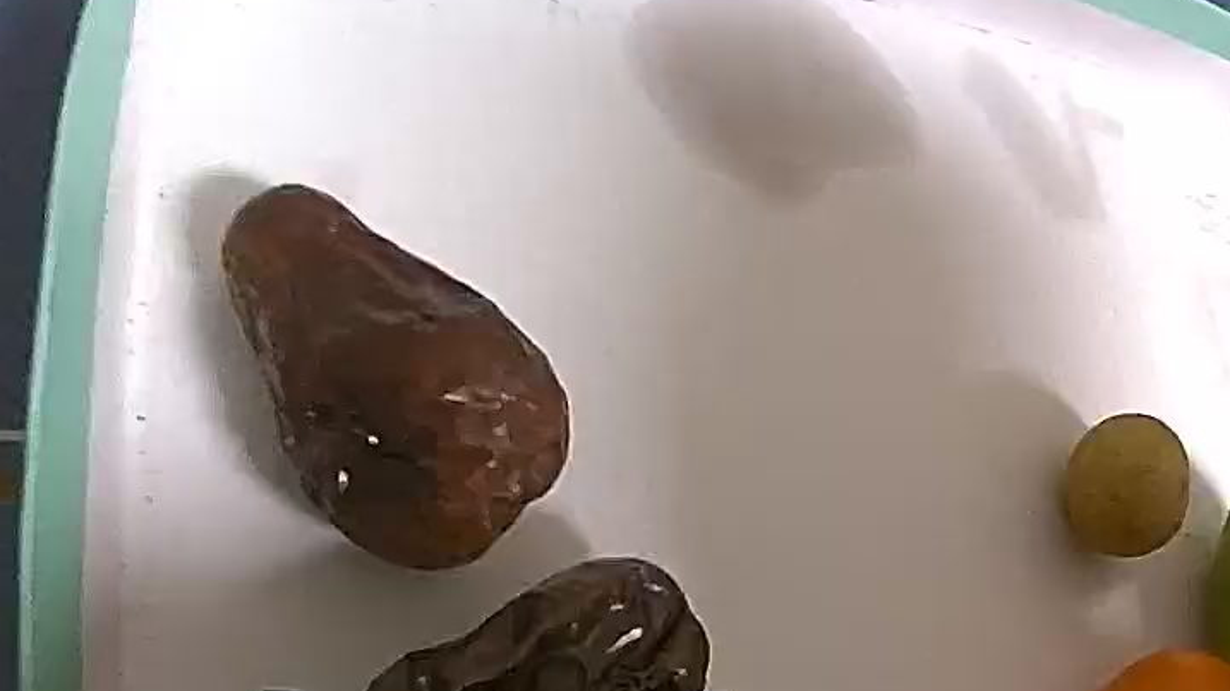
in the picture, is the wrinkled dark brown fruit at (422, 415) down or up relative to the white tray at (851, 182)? Down.
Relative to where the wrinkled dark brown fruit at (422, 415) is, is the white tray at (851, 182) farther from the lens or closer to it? Farther.
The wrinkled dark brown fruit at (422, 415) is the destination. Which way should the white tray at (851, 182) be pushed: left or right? Left.
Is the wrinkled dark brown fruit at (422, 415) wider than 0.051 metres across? No.
